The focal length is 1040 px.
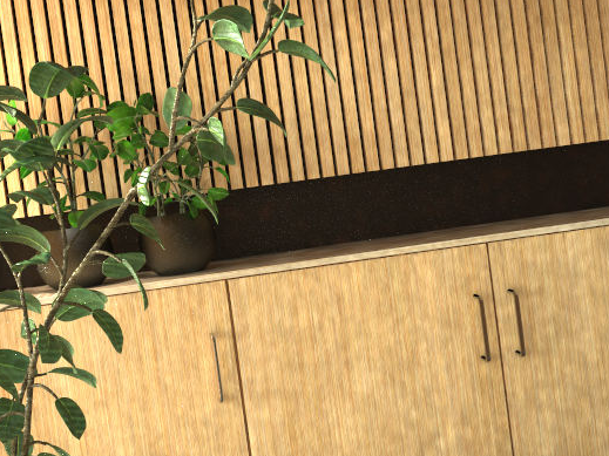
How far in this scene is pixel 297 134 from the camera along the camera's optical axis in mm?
5392

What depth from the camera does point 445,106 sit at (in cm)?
549

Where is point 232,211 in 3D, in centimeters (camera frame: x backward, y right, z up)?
(-556, -38, 9)

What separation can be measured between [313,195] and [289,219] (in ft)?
0.62

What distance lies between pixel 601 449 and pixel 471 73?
201 centimetres

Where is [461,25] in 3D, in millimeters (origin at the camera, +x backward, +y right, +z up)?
(-5485, 825, 1067)

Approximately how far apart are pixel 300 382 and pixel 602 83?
7.62 ft

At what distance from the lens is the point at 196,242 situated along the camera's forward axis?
4883mm

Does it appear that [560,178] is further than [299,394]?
Yes

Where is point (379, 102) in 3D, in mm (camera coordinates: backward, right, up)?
(-5443, 391, 656)

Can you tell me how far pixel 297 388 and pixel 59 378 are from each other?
109 centimetres

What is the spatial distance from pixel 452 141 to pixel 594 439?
1.68m

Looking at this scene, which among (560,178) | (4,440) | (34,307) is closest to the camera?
(4,440)

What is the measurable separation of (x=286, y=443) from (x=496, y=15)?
2503 mm

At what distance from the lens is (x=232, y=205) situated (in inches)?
219

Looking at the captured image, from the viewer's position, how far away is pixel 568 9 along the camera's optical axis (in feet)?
18.4

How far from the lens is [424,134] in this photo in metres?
5.48

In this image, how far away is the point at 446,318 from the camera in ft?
16.1

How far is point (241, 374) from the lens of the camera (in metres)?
4.78

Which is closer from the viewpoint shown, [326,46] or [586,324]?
[586,324]

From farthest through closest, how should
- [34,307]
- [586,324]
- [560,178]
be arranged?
1. [560,178]
2. [586,324]
3. [34,307]

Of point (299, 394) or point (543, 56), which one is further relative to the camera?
point (543, 56)

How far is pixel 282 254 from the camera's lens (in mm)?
5372
